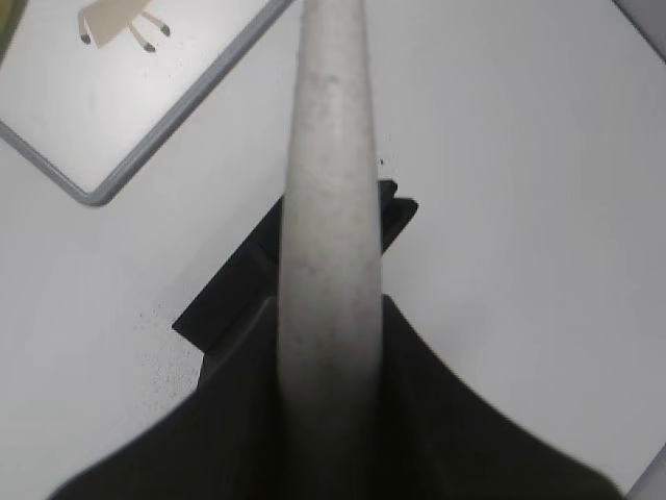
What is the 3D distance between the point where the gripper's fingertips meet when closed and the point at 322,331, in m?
0.039

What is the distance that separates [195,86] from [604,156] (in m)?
0.312

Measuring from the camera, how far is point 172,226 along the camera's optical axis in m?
0.355

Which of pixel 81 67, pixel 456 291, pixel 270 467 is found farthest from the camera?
pixel 456 291

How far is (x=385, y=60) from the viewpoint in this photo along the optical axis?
0.367 meters

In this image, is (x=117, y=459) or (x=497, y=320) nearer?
(x=117, y=459)

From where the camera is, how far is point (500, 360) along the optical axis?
1.324 feet

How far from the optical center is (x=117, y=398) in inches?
14.11

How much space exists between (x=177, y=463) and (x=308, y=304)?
31 millimetres

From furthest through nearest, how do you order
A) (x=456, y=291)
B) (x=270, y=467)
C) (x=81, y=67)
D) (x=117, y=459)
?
(x=456, y=291) > (x=81, y=67) > (x=270, y=467) > (x=117, y=459)

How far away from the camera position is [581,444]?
422 millimetres

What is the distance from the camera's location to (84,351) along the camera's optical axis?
1.155 feet

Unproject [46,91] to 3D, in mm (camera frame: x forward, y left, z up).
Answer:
(329, 184, 89)

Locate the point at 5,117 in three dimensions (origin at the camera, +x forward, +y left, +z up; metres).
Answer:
(0.326, 0.209, 0.072)

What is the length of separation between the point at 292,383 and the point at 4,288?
0.330 meters

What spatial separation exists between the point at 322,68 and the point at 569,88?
1.195 feet

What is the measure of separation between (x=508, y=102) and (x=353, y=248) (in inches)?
13.44

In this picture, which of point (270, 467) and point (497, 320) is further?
point (497, 320)

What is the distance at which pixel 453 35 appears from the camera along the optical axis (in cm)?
37.3

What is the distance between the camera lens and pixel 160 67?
0.338 metres

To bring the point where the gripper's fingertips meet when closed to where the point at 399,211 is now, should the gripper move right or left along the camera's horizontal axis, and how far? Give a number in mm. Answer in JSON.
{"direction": "right", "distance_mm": 34}

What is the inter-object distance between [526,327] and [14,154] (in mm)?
386

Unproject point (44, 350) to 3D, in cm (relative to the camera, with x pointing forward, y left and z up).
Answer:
(34.8, 19.6, -8.1)

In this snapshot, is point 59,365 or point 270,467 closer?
point 270,467

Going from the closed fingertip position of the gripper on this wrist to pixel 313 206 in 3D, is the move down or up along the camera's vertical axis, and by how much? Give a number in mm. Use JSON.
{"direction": "up", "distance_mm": 29}

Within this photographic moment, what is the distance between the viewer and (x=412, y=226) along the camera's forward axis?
382mm

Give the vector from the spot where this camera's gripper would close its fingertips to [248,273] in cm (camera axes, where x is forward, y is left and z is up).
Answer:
(23.9, 6.0, -0.5)
